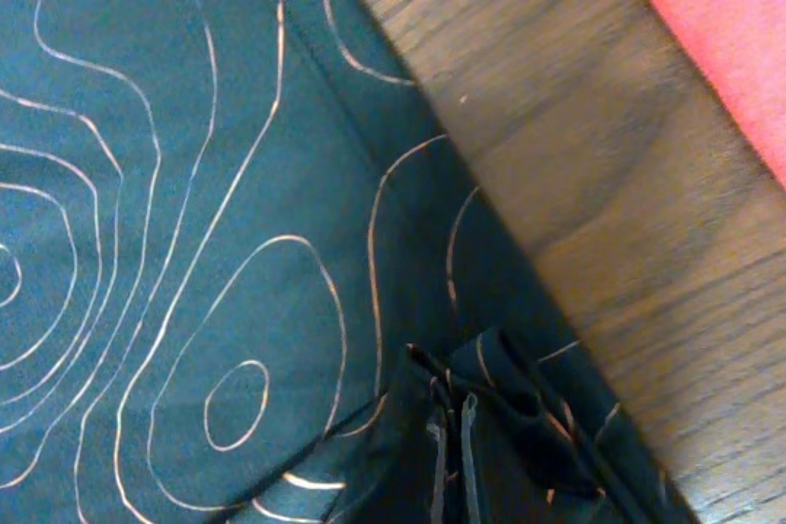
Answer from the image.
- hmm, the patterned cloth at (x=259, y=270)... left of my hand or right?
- Left
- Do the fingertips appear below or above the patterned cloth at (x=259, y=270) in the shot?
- Below
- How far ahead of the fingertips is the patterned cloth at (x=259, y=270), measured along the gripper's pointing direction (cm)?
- 3.5 cm
